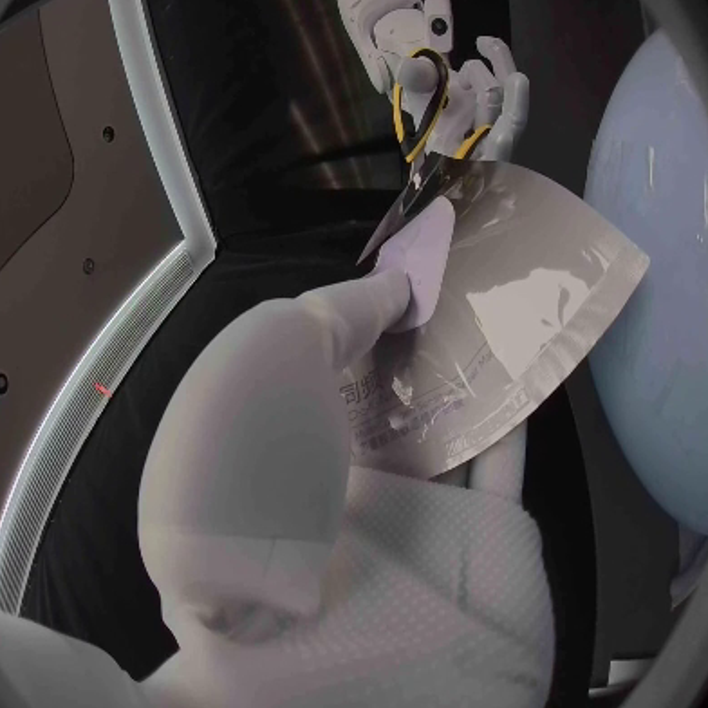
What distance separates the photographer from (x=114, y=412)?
0.820 m

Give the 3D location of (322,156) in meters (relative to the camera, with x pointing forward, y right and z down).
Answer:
(1.066, -0.144, -0.797)

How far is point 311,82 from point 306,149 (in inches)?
10.94

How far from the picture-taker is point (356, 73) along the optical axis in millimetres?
768

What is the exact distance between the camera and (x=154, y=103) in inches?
29.83

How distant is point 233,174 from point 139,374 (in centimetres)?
105.3

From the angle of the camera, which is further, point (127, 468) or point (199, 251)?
point (199, 251)

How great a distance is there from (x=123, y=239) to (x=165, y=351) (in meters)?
0.546

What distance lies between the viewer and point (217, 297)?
1.207 meters

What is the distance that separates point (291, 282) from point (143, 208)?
3.061 feet

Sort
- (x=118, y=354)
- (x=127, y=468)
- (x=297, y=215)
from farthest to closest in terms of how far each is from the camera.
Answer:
(x=297, y=215), (x=118, y=354), (x=127, y=468)

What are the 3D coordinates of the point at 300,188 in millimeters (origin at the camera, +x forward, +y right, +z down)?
(1200, -281, -729)

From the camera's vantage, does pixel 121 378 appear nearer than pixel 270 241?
Yes

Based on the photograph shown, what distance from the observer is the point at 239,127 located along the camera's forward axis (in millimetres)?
980

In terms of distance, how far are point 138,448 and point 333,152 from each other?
1403 millimetres

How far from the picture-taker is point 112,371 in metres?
0.861

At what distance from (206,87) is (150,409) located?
1.332m

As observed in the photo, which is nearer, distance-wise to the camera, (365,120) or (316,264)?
(365,120)

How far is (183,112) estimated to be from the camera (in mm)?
913

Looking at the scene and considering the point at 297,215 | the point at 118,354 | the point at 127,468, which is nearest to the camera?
the point at 127,468

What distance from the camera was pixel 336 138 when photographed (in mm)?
993

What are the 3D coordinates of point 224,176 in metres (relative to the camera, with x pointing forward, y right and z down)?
(1.189, -0.765, -0.866)

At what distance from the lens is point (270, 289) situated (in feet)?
3.797
